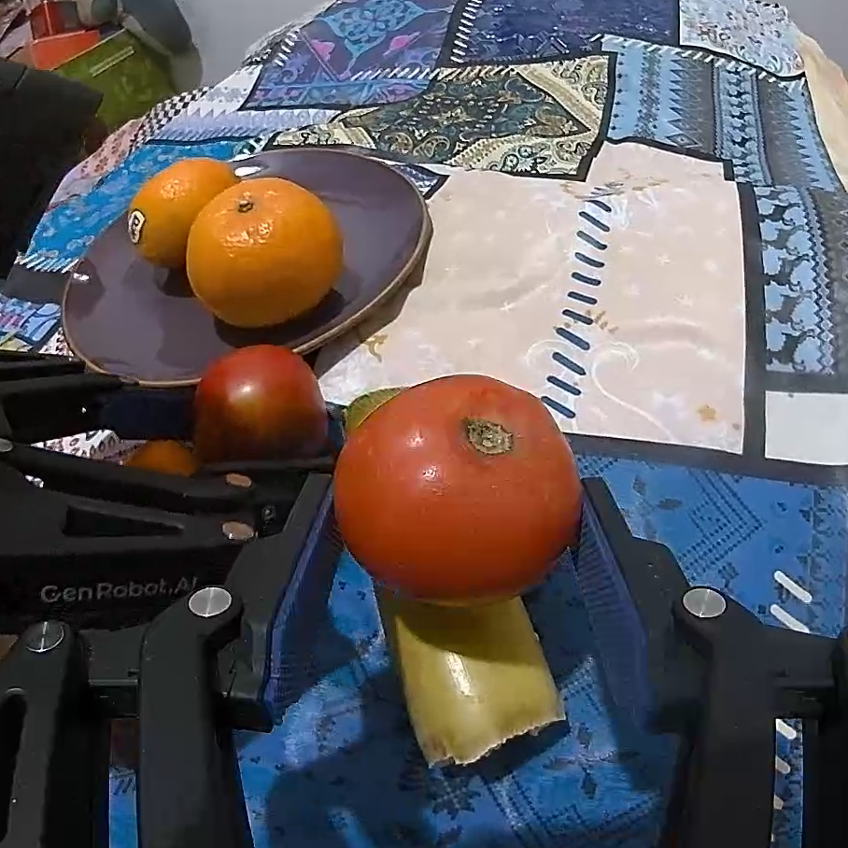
(1) Left or right: which way does the patchwork cloth at [756, 343] travel to reach the brown plate at [133, 318] in this shot?
Solution: Left
(2) Left or right: which way does the patchwork cloth at [756, 343] travel to reach the red tomato at [455, 490] in this shot?
Solution: Left
(3) The red tomato at [455, 490] stays put while the patchwork cloth at [756, 343] is moved to it. Is that move closer to the camera or farther from the camera?
Solution: Closer
(4) For the red tomato at [455, 490] to reach the brown plate at [133, 318], which depth direction relative to the camera is needed: farther or closer?
Solution: Farther
(5) Looking at the picture, is the red tomato at [455, 490] down or up from the patchwork cloth at [756, 343]? Just say which.
Solution: Down
